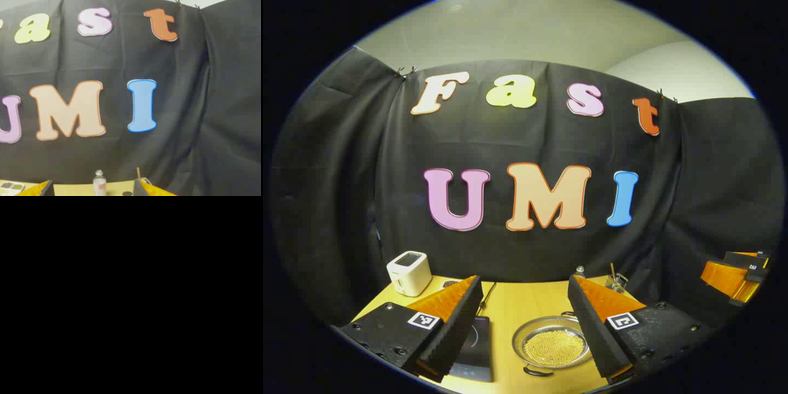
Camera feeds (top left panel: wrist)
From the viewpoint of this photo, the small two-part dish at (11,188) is 51.5cm away.
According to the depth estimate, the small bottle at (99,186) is 58.4cm from the camera.
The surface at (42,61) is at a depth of 67.5cm.
